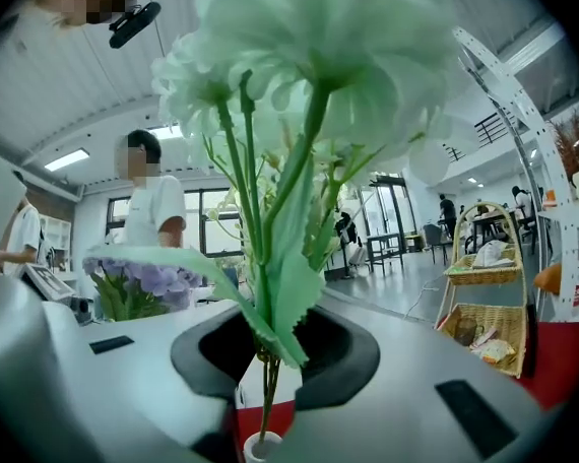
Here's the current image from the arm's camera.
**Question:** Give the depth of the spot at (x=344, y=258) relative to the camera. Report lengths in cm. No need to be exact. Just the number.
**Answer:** 330

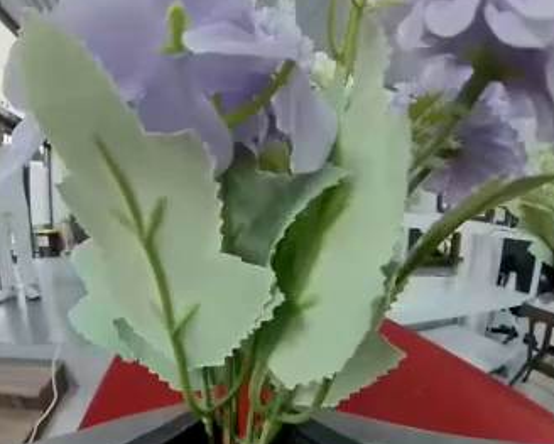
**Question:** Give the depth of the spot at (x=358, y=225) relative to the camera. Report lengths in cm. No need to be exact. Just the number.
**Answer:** 8

